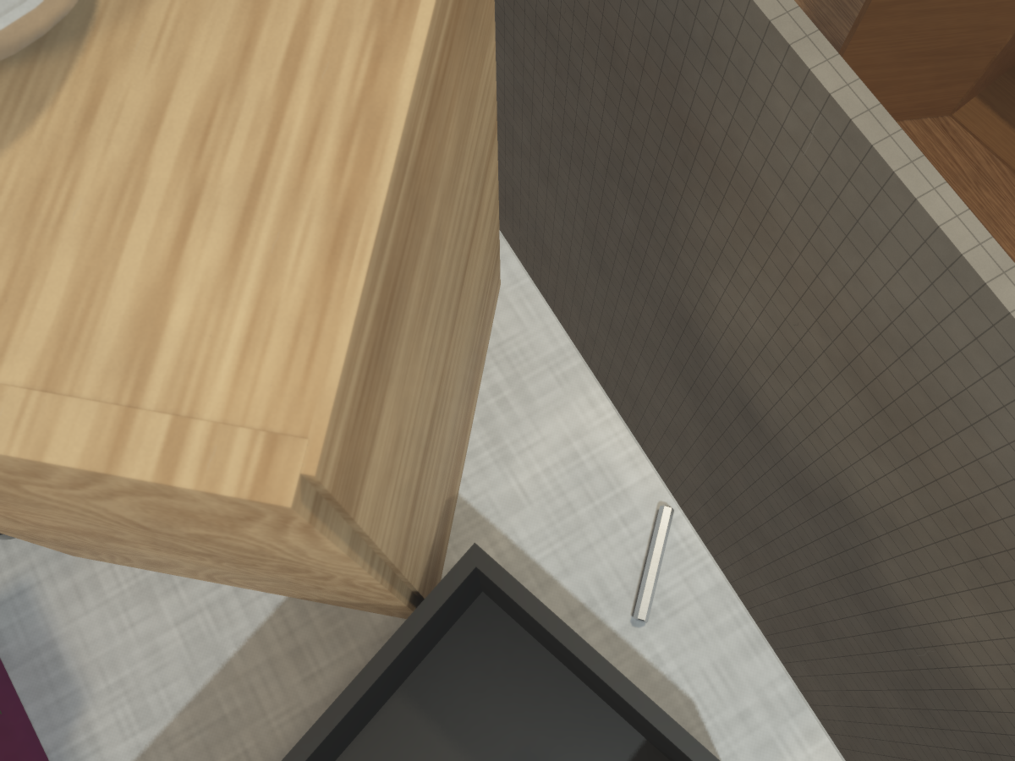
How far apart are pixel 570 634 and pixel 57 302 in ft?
0.962

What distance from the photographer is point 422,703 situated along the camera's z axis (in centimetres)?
54.6

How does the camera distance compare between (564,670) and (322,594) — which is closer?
(322,594)

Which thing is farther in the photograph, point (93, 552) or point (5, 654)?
point (5, 654)

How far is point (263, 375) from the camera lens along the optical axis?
22.5 centimetres

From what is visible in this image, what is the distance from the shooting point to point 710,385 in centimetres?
88.9

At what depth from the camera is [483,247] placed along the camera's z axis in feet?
1.603

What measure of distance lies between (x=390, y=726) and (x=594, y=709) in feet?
0.392

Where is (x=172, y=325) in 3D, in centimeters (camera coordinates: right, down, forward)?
(-8.3, -1.3, 22.9)

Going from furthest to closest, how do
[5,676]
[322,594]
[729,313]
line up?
[729,313], [5,676], [322,594]

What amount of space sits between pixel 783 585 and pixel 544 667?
52.0 centimetres

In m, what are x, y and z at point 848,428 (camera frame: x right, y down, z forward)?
(0.250, 0.035, 0.681)

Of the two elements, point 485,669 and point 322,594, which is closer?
point 322,594

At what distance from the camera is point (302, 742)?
430 mm

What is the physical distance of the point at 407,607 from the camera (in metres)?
0.464

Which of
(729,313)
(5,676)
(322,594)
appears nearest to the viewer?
(322,594)

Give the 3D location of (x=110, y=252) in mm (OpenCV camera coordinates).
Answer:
(-101, -32, 235)

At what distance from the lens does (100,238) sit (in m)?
0.237

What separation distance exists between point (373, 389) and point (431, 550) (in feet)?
0.790

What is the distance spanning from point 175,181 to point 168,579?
0.393 metres

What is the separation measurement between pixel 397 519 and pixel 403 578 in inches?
2.65

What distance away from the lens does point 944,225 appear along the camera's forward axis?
0.481 meters

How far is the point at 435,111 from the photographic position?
11.34 inches
